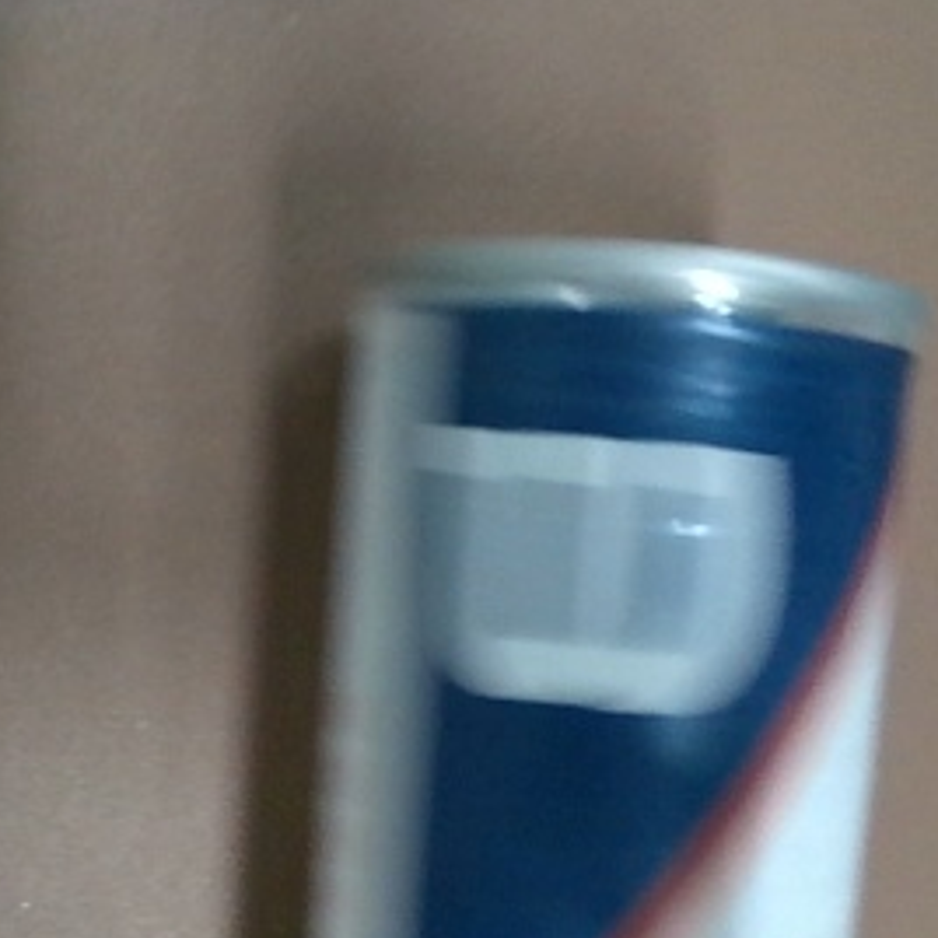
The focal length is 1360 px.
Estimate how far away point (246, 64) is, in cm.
19.9
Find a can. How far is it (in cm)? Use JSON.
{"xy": [624, 453], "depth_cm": 16.3}
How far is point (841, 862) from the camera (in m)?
0.19
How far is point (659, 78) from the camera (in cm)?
22.3
